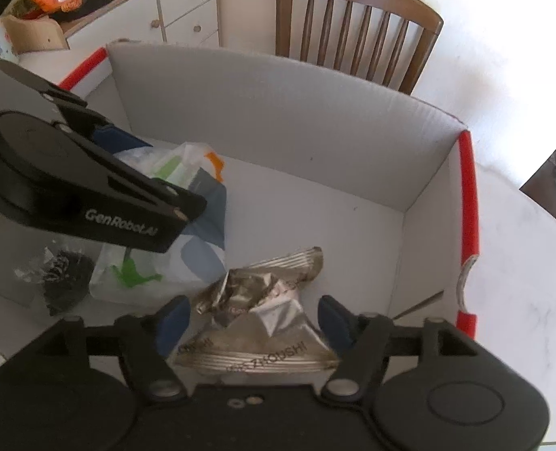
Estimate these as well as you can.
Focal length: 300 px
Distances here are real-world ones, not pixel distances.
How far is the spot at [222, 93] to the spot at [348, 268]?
approximately 0.161 metres

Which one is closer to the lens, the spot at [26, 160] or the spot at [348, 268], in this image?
the spot at [26, 160]

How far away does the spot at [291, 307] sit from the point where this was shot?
approximately 0.128 metres

